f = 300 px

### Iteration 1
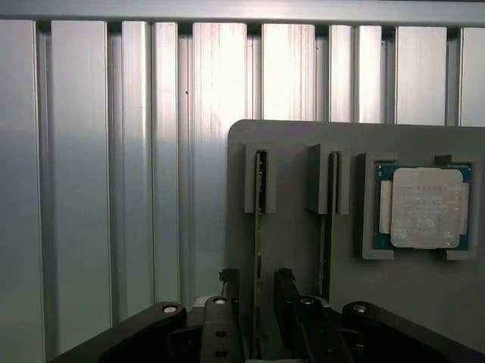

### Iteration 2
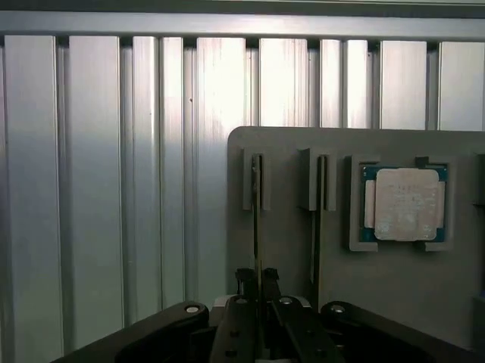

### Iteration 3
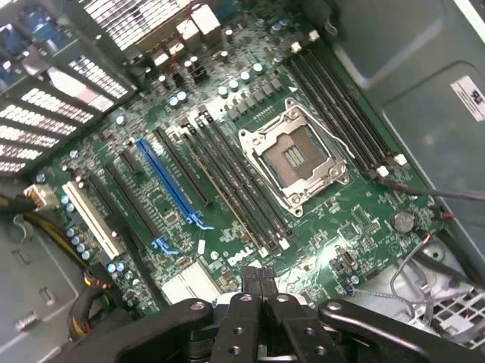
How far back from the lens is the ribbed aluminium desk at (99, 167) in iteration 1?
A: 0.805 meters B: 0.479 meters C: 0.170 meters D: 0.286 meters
C

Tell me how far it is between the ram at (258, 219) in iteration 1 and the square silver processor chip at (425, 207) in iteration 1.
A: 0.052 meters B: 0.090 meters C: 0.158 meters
B

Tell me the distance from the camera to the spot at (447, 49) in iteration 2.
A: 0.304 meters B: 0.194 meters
B

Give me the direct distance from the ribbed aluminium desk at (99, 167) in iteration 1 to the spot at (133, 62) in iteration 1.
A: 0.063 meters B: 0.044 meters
A

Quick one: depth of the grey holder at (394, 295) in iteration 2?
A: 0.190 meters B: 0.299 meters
A

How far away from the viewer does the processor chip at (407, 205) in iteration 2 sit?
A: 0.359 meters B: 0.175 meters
B

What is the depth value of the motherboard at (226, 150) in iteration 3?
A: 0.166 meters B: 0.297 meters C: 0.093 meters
B

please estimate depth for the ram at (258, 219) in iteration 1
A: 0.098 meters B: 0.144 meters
B

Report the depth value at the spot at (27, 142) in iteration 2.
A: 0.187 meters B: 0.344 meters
A

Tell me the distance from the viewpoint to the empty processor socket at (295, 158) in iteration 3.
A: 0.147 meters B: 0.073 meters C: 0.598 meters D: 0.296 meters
D

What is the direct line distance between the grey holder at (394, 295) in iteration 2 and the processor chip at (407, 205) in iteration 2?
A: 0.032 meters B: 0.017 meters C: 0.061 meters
C

